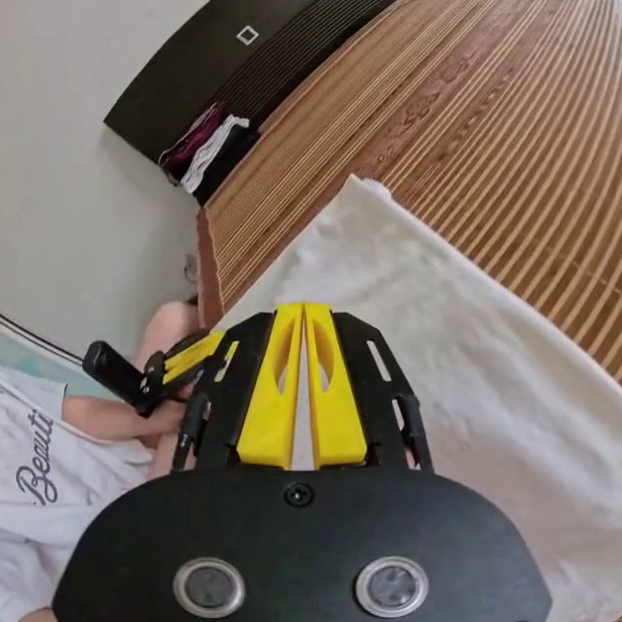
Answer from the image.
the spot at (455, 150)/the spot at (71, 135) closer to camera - The spot at (455, 150)
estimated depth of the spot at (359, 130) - 447 millimeters
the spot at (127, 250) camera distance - 1458 millimeters
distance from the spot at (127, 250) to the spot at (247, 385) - 1799 millimeters
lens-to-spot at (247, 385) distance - 81 millimeters
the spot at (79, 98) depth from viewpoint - 929 millimeters
